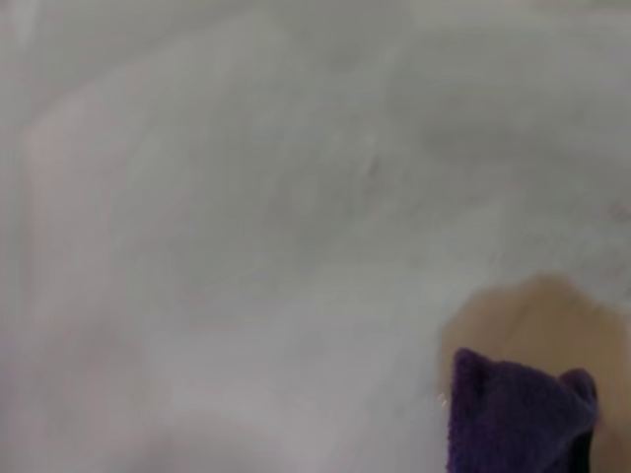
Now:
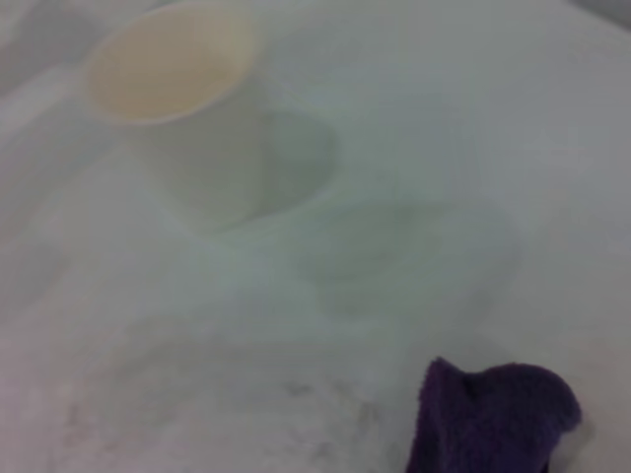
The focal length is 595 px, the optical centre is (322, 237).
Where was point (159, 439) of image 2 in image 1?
[444, 227]
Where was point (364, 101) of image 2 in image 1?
out of view
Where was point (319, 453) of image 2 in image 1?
[616, 292]
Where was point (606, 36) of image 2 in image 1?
out of view
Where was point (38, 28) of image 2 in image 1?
out of view
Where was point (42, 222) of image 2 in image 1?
out of view
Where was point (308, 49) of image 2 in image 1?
out of view
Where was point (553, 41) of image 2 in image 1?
out of view
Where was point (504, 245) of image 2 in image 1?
out of view
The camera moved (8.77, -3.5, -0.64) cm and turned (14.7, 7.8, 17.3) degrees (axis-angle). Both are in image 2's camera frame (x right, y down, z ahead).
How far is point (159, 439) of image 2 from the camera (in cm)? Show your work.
Match in image 1: (444, 227)
Lens distortion: small
Without the rotation = (444, 227) rotated by (-14.7, -7.8, -17.3) degrees = (379, 355)
Shift in x = 379 − 159 = 220 px
Pixels from centre = 379 − 322 = 57 px
Depth = (focal length × move right − pixels from centre × move ahead) ÷ shift = (595 × 8.77 − 57 × (-0.64)) ÷ 220 = (5218.15 − (-36.48)) ÷ 220 = 5254.63 ÷ 220 = 23.9 cm
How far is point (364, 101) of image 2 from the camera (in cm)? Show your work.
Match in image 1: out of view, so can't triangulate
Estimated depth ≈ 34.1 cm
